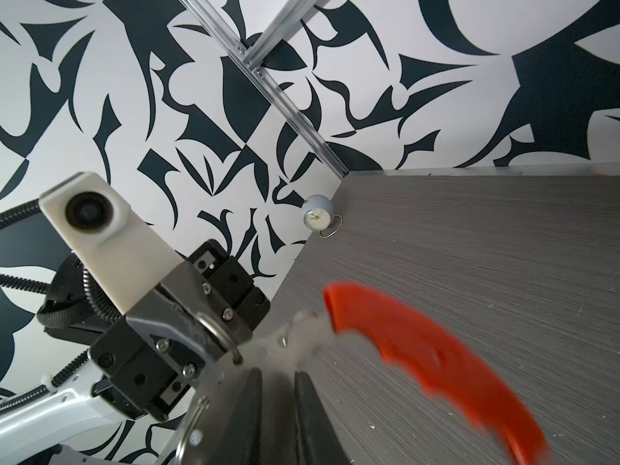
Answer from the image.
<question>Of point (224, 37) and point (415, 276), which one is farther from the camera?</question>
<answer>point (224, 37)</answer>
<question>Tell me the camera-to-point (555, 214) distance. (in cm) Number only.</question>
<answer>41.5</answer>
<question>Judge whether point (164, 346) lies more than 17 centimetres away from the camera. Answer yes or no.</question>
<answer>no</answer>
